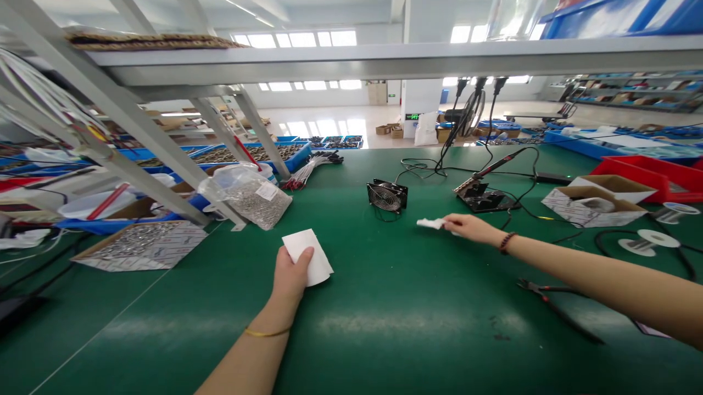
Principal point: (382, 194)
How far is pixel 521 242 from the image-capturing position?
1.035 feet

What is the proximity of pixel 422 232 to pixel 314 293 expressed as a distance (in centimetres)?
30.3

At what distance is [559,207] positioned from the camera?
52.5 centimetres

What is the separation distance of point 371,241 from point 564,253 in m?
0.367

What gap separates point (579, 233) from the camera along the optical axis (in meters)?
0.441

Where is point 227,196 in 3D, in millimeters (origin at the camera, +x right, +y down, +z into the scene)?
(-382, 7, 437)

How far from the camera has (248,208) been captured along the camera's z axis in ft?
1.550

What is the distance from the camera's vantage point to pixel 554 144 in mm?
1023

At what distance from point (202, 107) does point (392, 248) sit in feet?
2.666

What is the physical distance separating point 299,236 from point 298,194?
36.0 centimetres

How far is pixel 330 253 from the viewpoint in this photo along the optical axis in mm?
433

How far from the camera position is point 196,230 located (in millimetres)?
474

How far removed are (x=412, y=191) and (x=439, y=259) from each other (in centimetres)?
36.7

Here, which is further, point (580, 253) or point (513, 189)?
point (513, 189)

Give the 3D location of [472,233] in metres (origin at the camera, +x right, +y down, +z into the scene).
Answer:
(0.186, 0.106, 0.364)

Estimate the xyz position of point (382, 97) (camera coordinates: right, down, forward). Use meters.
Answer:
(0.025, -5.527, 7.605)

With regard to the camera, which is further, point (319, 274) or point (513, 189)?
point (513, 189)

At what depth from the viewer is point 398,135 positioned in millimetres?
3628

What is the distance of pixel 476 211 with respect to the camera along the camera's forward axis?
52.7 centimetres

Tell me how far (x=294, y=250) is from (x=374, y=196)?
28.6 cm
